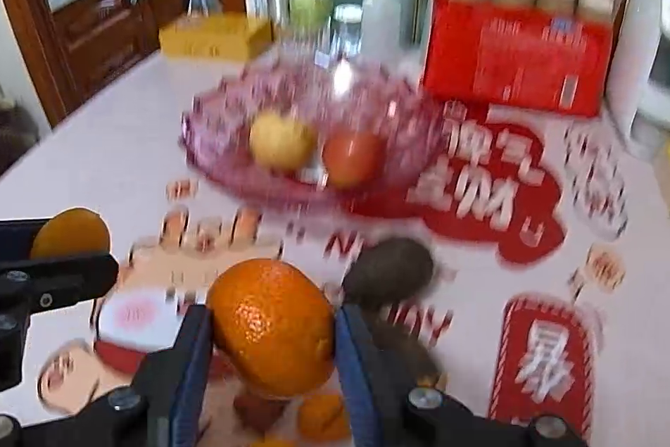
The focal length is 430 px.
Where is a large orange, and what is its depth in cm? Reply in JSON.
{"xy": [272, 317], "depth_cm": 10.9}
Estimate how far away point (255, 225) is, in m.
0.428
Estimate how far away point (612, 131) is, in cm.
49.9
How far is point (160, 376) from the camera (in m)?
0.088
